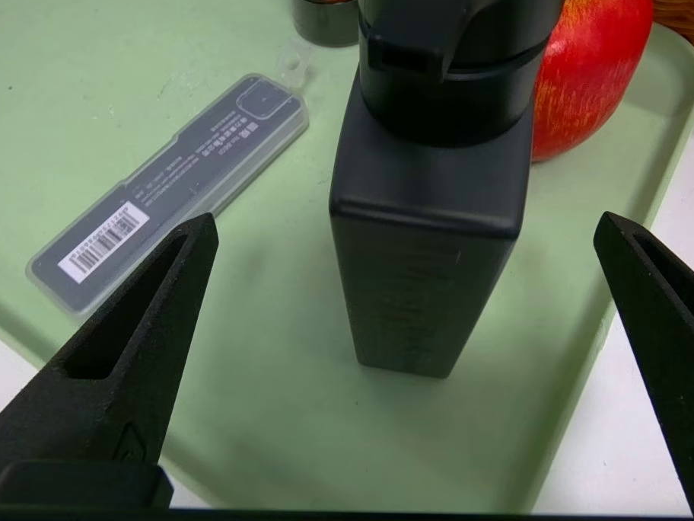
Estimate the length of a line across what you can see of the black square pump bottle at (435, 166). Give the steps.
Physical size ≈ 3.3 cm
Endpoints: (336, 154), (527, 178)
Apparent size = sqrt((527 - 336)^2 + (178 - 154)^2) = 193 px
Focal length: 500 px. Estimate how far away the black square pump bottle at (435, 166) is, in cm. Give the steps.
Depth = focal length * physical size / apparent size = 500 * 3.3 / 193 = 8.5 cm
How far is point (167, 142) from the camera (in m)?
0.23
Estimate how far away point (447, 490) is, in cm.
15.4
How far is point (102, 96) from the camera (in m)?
0.24
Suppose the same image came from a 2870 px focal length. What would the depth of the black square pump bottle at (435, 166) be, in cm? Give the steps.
Depth = focal length * physical size / apparent size = 2870 * 3.3 / 193 = 49.1 cm
